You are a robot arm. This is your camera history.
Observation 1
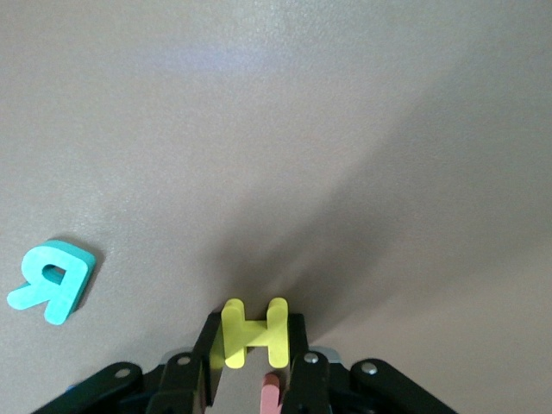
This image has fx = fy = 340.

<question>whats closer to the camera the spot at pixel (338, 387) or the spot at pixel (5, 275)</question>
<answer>The spot at pixel (338, 387)</answer>
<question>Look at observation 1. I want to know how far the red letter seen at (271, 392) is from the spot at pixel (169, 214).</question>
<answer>About 3.8 inches</answer>
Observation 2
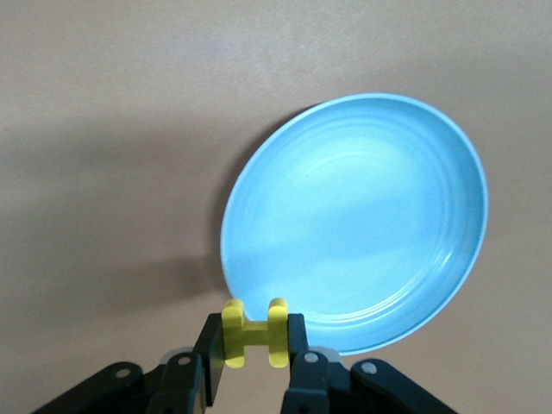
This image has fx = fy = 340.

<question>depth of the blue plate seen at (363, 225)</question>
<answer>About 9.9 inches</answer>
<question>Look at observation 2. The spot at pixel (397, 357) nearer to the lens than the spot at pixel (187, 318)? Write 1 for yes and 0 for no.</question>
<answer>0</answer>
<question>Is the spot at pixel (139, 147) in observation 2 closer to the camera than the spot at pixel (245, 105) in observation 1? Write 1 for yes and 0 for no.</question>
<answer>0</answer>
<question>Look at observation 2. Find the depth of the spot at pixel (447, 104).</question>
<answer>About 9.5 inches</answer>
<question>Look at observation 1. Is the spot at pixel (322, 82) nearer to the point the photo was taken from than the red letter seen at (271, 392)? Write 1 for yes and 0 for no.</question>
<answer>1</answer>
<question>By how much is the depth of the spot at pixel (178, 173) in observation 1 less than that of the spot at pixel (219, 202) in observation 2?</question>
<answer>3.6 inches</answer>
